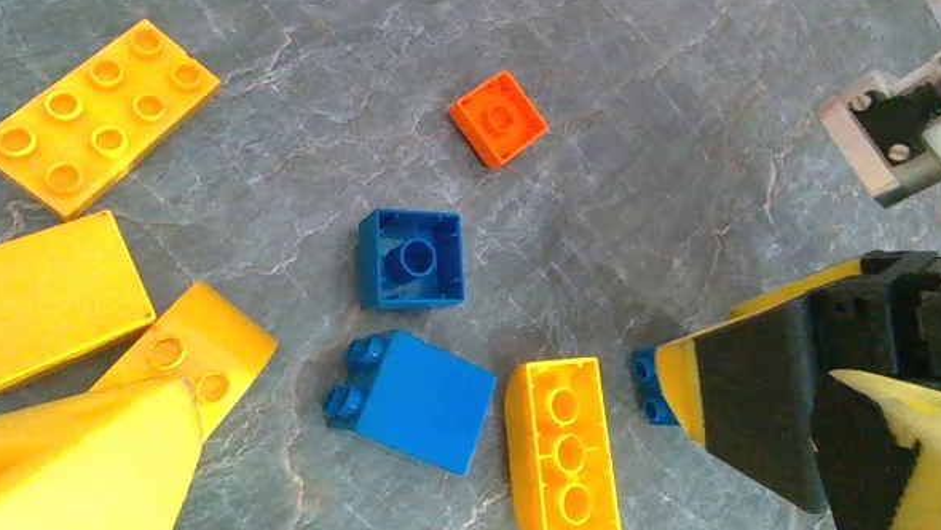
- Between the yellow brick at (x=74, y=141) and the image centre, which has the smaller pixel x-coordinate, the centre or the object?
- the object
- After turning this image a quarter turn counterclockwise, is the yellow brick at (x=74, y=141) below or above the blue lego at (x=410, y=396)?
- below
- Judging sizes from this photo as if everything were the same distance away, would you underestimate or overestimate the size of the orange square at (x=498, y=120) relative to the yellow brick at (x=74, y=141)?
- underestimate
